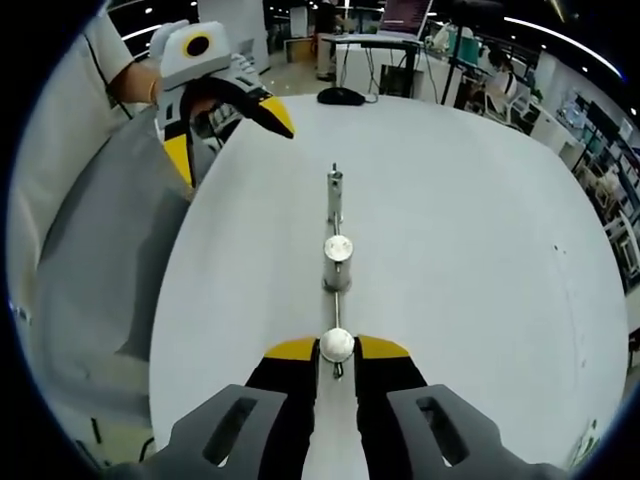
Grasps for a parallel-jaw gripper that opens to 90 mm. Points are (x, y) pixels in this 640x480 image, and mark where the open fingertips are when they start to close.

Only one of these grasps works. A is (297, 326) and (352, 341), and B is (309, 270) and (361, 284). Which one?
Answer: B

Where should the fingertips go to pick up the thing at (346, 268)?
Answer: [[315, 247], [368, 284]]

